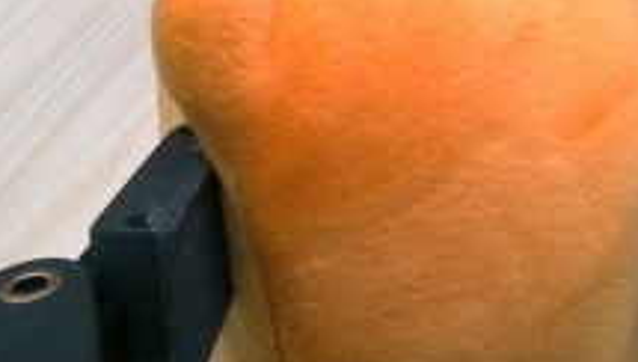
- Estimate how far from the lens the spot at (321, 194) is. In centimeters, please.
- 7 centimeters.
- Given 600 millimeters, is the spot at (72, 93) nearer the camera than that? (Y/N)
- Y.
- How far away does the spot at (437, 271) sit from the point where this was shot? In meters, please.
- 0.07 meters.
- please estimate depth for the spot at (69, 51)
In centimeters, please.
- 26 centimeters.
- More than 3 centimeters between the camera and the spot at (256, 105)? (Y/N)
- Y.
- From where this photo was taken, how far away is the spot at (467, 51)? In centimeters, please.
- 7 centimeters.
